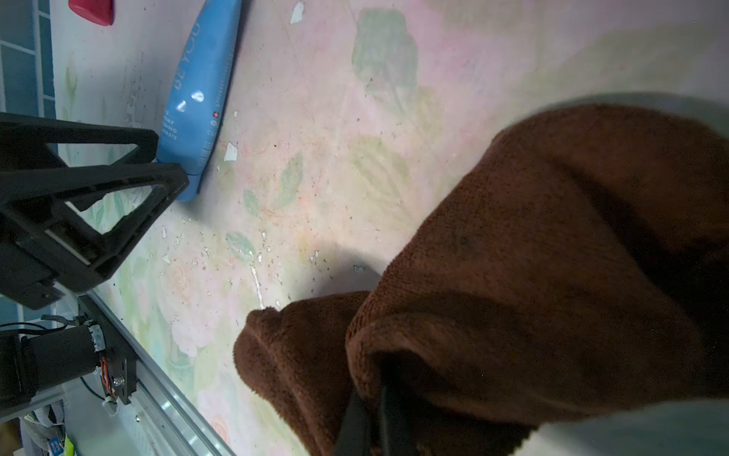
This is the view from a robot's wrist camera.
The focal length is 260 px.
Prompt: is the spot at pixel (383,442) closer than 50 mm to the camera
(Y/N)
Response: N

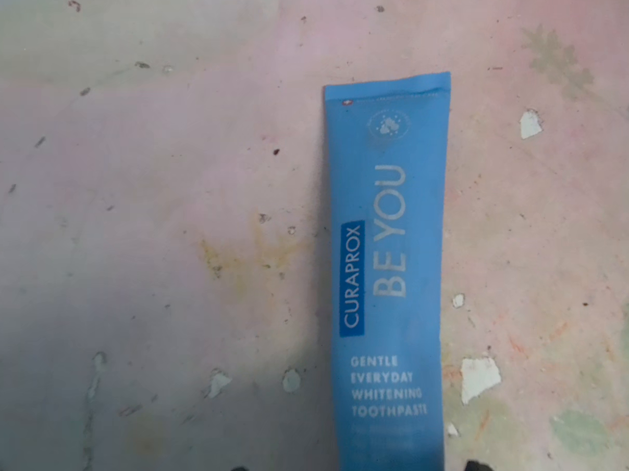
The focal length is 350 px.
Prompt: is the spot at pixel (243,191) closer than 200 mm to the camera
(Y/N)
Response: Y

